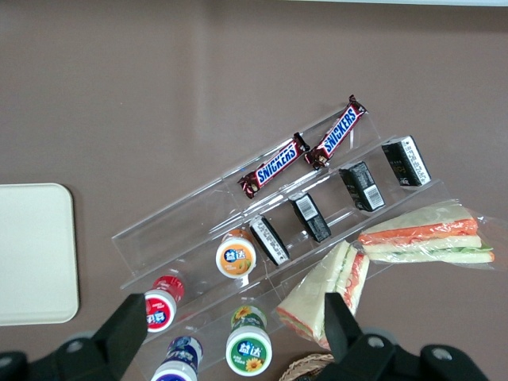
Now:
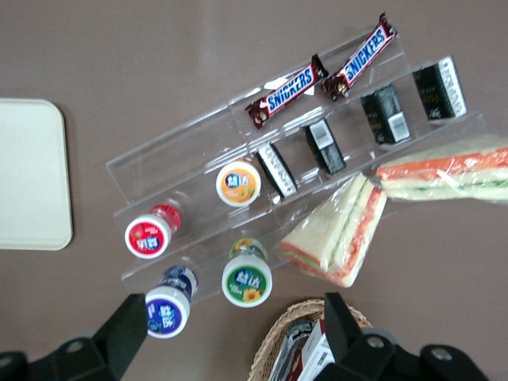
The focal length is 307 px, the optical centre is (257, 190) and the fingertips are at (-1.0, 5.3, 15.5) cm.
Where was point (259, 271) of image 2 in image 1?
[260, 342]
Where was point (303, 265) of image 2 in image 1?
[299, 331]
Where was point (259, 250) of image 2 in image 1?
[258, 318]
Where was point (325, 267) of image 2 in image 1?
[317, 335]
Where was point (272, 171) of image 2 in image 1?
[265, 242]
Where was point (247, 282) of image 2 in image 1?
[249, 352]
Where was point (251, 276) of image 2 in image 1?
[252, 346]
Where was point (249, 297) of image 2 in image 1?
[252, 366]
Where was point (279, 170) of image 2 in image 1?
[271, 241]
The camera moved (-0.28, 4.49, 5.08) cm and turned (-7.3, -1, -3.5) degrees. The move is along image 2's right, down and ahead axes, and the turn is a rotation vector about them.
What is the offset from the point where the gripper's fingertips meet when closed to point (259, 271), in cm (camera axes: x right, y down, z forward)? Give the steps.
In image 1: (260, 342)
Lens distortion: small
Without the rotation = (260, 342) rotated by (7.3, 1, 3.5) degrees = (257, 296)
Disparity in y = 296 − 271 = 25 px
Pixels from centre = 296 − 190 = 106 px
Depth = (focal length × move down − pixels from centre × move ahead) / disparity = (307 × 4.49 − 106 × 5.08) / 25 = (1378.43 − 538.48) / 25 = 839.95 / 25 = 33.6 cm
Right of the camera = (x − centre x) × depth / focal length = (259 − 257) × 33.6 / 307 = 0.2 cm
Down from the camera = (y − centre y) × depth / focal length = (271 − 190) × 33.6 / 307 = 8.9 cm
Offset = (right, down, depth) − fingertips = (0.2, 8.9, 33.6) − (-1.0, 5.3, 15.5) = (1.2, 3.6, 18.1) cm
If I closed now, would that point be between the fingertips? no
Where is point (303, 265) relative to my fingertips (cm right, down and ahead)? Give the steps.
In image 1: (299, 331)
Lens distortion: small
Without the rotation = (299, 331) rotated by (7.3, 1, 3.5) degrees = (295, 289)
Disparity in y = 289 − 265 = 24 px
Pixels from centre = 289 − 190 = 99 px
Depth = (focal length × move down − pixels from centre × move ahead) / disparity = (307 × 4.49 − 99 × 5.08) / 24 = (1378.43 − 502.92) / 24 = 875.51 / 24 = 36.5 cm
Right of the camera = (x − centre x) × depth / focal length = (303 − 257) × 36.5 / 307 = 5.5 cm
Down from the camera = (y − centre y) × depth / focal length = (265 − 190) × 36.5 / 307 = 8.9 cm
Offset = (right, down, depth) − fingertips = (5.5, 8.9, 36.5) − (-1.0, 5.3, 15.5) = (6.5, 3.6, 21.0) cm
If I closed now, would that point be between the fingertips? no
